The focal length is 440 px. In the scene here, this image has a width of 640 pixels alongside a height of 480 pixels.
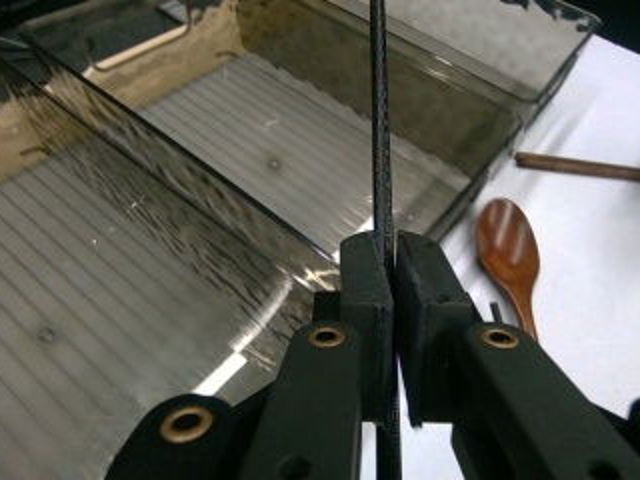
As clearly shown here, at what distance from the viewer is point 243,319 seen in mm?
244

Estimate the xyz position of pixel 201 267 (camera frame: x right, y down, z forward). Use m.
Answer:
(-0.065, 0.015, 0.245)

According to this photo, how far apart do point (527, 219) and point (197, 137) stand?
239 mm

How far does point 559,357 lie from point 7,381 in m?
0.293

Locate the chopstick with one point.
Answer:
(381, 131)

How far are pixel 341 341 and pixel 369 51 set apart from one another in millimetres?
268

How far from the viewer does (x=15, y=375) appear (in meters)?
0.221

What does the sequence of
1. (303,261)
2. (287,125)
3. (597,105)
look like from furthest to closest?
(597,105), (287,125), (303,261)

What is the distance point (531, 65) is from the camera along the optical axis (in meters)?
0.381

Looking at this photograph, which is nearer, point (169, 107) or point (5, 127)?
point (5, 127)

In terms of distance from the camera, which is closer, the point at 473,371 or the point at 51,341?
the point at 473,371

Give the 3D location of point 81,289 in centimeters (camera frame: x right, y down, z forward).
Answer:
(-13.2, 2.7, 24.9)

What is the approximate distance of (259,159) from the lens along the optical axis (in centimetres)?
31.6

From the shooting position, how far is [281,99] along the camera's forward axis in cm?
35.4

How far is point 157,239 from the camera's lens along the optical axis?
0.266 meters

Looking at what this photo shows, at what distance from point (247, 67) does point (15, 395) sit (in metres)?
0.286

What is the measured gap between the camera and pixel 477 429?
0.067 metres

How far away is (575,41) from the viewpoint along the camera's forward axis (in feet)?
1.136
